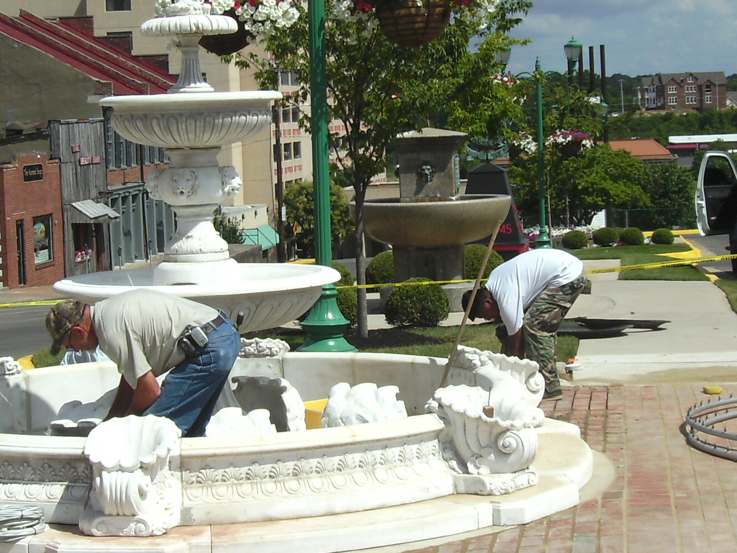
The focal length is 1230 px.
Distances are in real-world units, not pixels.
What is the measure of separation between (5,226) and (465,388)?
29854mm

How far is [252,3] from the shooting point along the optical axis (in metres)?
10.8

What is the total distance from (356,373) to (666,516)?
2925 mm

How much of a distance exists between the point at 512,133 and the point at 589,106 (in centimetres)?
1226

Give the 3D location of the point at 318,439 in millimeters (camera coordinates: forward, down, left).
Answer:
(5974, 784, 241)

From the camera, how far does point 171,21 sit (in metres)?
8.79

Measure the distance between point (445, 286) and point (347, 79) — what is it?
3.07 metres

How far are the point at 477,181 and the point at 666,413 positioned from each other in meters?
16.9

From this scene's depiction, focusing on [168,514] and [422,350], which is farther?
[422,350]

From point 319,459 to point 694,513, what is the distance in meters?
1.94

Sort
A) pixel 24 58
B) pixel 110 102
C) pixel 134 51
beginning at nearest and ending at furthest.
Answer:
pixel 110 102 → pixel 24 58 → pixel 134 51

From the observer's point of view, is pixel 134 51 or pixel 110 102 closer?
pixel 110 102

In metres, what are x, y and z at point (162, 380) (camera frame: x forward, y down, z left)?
(7.08, 0.60, 1.19)

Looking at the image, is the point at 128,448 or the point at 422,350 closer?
the point at 128,448

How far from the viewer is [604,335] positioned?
13861 mm

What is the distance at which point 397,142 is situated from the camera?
18.6m

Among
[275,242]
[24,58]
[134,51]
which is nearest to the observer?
[24,58]

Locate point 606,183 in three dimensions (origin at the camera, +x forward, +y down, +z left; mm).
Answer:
(41504, -3139, -7991)

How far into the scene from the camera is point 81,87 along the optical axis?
40350 mm

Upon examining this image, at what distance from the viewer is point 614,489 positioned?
6.88m

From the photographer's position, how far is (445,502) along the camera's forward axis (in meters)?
6.24

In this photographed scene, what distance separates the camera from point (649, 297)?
17.2 m

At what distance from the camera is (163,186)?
8.70 metres
